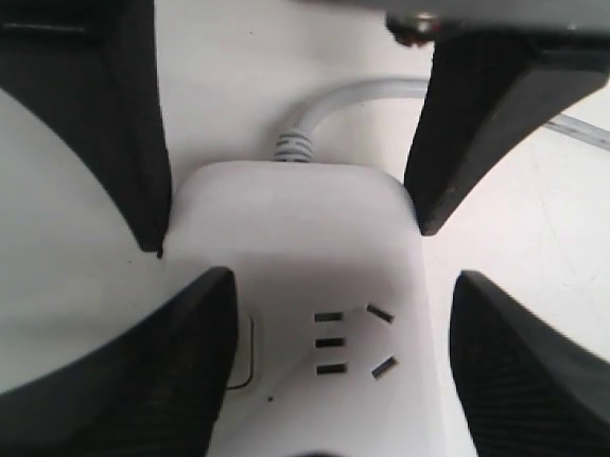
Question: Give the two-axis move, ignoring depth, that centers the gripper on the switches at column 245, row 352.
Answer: left by 2.4 cm, down by 0.8 cm

